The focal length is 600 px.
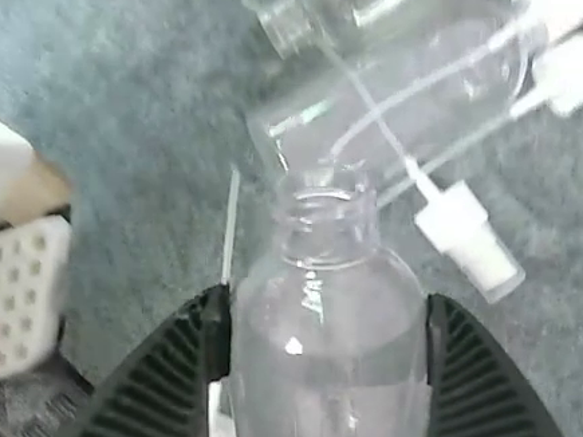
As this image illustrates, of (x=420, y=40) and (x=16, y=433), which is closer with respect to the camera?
(x=420, y=40)

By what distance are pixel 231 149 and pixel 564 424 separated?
168 mm

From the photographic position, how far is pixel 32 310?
0.24m

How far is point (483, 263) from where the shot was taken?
0.21m

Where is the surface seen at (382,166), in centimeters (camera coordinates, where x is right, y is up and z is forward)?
(3.5, 2.0, 23.1)

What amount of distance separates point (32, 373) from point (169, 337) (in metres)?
0.16

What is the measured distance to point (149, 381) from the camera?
0.11 meters

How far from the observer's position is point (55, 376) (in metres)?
0.26

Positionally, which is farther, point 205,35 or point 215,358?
point 205,35

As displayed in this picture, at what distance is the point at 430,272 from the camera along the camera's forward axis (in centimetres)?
23.2

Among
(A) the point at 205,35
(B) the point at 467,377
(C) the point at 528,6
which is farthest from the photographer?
(A) the point at 205,35

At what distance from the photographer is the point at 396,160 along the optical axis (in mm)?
231

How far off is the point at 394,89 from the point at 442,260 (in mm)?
69

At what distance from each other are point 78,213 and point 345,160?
0.11m

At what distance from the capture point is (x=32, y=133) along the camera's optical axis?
0.836 feet

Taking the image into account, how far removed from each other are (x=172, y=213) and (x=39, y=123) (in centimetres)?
6.5

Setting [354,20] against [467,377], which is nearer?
[467,377]

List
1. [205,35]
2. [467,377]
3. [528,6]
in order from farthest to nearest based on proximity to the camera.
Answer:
[205,35]
[528,6]
[467,377]

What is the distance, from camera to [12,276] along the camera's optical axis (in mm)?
245

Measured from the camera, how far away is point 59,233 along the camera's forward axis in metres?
0.24

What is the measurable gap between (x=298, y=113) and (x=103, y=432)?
0.16m

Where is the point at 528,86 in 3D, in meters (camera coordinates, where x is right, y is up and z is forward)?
(0.089, 0.050, 0.221)

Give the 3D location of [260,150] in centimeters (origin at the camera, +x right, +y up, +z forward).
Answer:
(-1.2, 2.7, 24.0)
